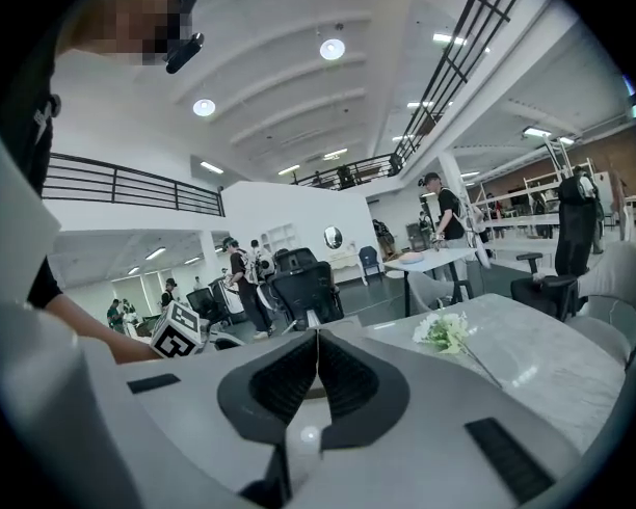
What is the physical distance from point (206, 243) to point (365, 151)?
7939mm

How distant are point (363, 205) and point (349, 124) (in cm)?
450.0

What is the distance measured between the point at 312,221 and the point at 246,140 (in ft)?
15.160

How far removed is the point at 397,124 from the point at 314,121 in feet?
10.918

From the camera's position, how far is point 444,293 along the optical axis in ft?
3.095

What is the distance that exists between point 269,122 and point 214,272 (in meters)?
5.344

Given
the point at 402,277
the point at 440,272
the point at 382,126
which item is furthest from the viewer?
the point at 382,126

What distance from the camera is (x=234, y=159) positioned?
5.084 meters

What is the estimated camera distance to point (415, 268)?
1.193 m

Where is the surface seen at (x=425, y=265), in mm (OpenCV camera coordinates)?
(902, 94, 1170)

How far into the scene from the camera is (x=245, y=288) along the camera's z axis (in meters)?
2.751

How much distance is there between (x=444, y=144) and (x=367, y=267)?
3.174 m

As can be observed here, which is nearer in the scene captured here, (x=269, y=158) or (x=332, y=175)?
(x=332, y=175)

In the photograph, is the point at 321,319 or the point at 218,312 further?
the point at 218,312

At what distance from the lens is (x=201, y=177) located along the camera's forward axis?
4.516 m

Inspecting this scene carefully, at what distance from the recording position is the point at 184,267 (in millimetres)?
5753

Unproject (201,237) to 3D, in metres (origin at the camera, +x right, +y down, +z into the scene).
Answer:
(-2.978, -0.430, 3.447)

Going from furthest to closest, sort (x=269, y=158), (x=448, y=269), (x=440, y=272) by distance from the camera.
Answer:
1. (x=269, y=158)
2. (x=440, y=272)
3. (x=448, y=269)

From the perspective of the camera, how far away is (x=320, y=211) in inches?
147.64

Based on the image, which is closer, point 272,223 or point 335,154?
point 272,223

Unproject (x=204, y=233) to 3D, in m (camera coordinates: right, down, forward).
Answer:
(-2.904, -0.538, 3.475)

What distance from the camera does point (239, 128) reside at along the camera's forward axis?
433.9 cm

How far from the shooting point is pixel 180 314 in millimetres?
204
